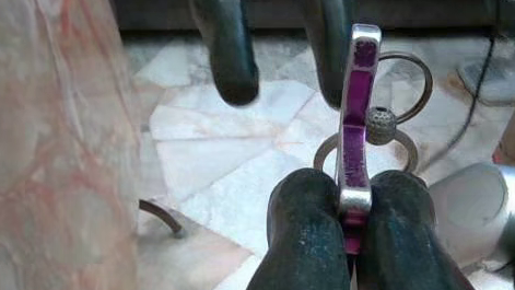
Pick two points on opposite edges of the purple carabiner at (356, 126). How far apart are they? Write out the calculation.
Real size ≈ 4.6 cm
Opposite edges: (349, 254), (363, 25)
Size in pixels = √((363 - 349)² + (254 - 25)²) = 229 px
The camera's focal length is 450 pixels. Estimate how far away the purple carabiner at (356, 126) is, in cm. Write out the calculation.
Distance from the camera = focal length · real size / size in pixels = 450 · 4.6 / 229 = 9.0 cm
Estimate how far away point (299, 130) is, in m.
1.232
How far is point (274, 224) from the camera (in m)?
0.082
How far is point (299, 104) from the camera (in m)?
1.297
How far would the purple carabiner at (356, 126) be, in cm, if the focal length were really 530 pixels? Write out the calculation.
Distance from the camera = focal length · real size / size in pixels = 530 · 4.6 / 229 = 10.6 cm
